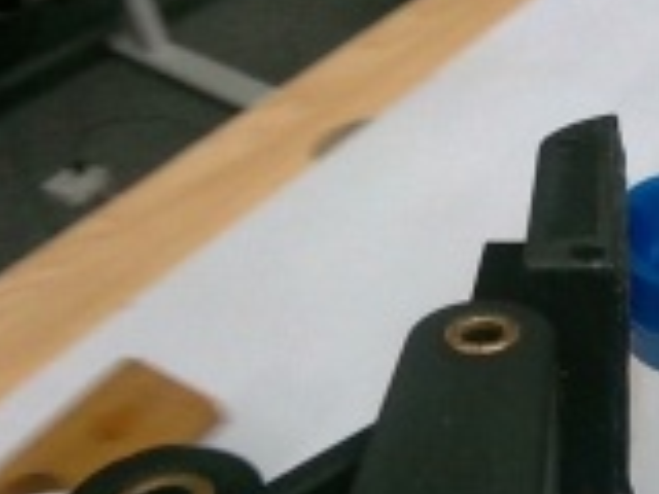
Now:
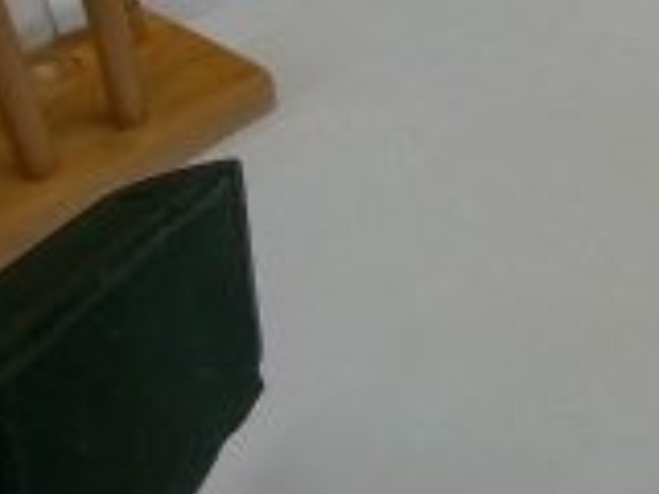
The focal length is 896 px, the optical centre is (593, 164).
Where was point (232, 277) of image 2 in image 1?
on the gripper
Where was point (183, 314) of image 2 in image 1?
on the gripper
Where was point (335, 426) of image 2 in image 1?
out of view
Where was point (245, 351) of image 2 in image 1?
on the gripper
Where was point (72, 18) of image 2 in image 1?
out of view
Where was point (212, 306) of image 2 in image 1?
on the gripper
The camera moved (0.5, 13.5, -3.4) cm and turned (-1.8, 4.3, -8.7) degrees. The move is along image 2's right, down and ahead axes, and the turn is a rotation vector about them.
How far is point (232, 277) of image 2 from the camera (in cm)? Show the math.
Match in image 1: it moves with the camera, so can't triangulate
Depth by eye ≈ 8.3 cm
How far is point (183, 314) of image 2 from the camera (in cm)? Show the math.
Match in image 1: it moves with the camera, so can't triangulate
Depth by eye ≈ 7.5 cm
